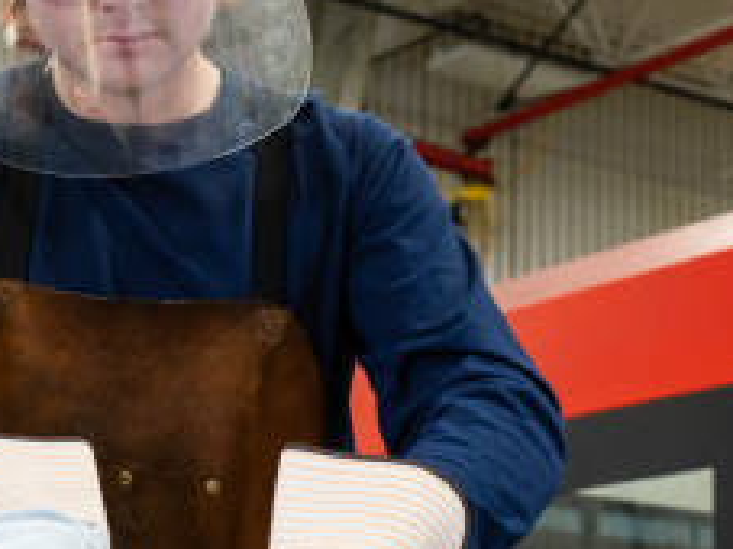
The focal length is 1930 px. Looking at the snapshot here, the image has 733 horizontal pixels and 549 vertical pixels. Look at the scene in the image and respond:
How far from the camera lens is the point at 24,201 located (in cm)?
167

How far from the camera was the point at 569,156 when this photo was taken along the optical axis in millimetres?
11421

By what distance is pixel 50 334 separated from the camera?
1.62 metres

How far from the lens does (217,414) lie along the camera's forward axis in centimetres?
165

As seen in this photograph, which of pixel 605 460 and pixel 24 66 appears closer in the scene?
pixel 24 66

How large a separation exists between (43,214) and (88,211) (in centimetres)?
4

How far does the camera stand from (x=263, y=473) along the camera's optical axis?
166cm

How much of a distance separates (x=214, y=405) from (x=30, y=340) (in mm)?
166

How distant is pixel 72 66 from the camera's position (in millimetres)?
1663

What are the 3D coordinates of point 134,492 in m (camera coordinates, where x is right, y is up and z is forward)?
(-0.20, -0.18, 1.63)

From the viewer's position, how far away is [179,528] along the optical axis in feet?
5.33

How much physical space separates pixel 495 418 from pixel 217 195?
32 cm

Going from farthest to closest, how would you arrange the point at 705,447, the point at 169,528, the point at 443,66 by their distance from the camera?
the point at 443,66 > the point at 705,447 > the point at 169,528

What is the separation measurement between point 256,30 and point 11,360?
14.7 inches

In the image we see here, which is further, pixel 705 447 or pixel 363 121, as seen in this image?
pixel 705 447

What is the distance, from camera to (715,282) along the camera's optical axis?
3650 mm

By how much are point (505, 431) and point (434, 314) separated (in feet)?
0.43

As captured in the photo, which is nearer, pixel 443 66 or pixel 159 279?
pixel 159 279

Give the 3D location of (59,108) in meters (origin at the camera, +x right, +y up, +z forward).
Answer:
(-0.27, 0.15, 1.68)

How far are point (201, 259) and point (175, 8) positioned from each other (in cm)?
22

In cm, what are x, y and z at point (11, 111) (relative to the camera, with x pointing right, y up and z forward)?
(-31, 14, 168)

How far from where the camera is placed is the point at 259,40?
1.74 metres

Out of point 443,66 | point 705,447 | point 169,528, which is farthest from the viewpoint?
point 443,66
